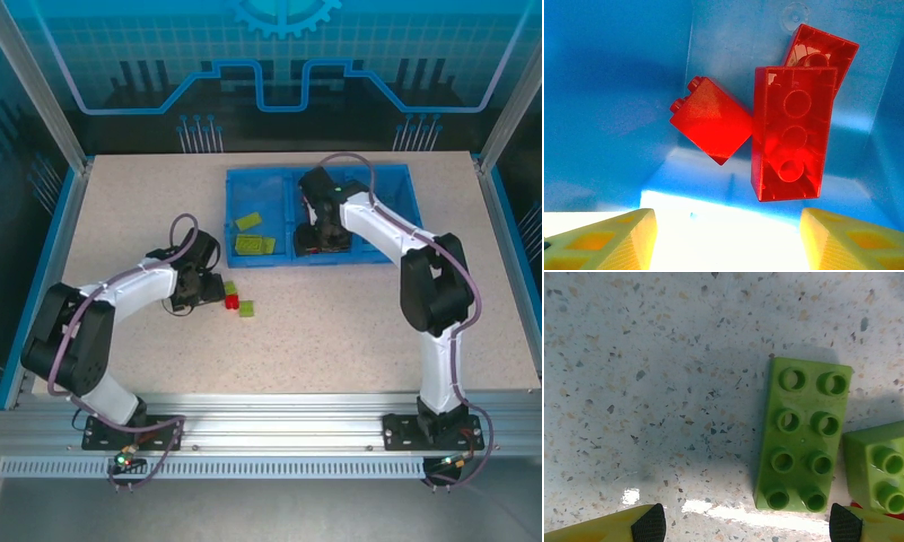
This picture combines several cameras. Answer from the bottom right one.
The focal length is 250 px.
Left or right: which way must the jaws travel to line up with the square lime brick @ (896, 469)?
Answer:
Right
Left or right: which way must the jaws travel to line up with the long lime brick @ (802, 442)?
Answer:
Right
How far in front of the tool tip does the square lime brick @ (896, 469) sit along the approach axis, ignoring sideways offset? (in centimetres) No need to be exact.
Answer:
1 centimetre
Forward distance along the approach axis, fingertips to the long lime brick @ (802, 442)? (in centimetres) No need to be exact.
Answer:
2 centimetres
